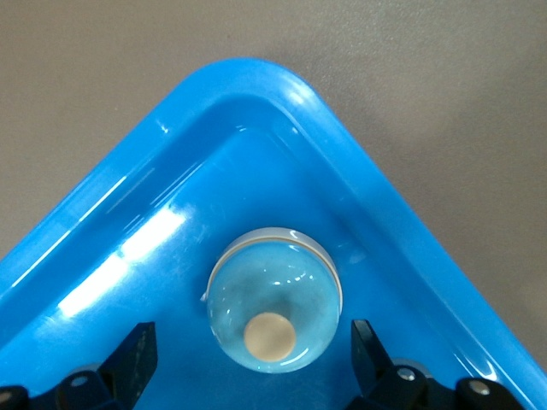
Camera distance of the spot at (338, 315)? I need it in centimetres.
14.1 centimetres
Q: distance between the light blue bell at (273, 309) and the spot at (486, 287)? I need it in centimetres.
11.0 centimetres
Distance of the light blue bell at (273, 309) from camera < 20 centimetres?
yep
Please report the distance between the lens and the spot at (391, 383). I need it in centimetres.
10.0 centimetres
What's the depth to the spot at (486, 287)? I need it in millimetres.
162 millimetres
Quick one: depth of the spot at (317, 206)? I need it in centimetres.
15.5 centimetres
